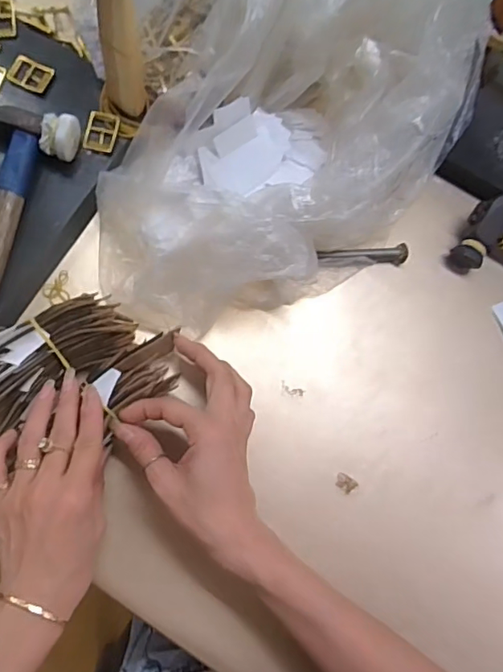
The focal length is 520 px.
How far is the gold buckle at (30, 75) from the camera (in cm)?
42.2
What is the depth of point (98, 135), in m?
0.419
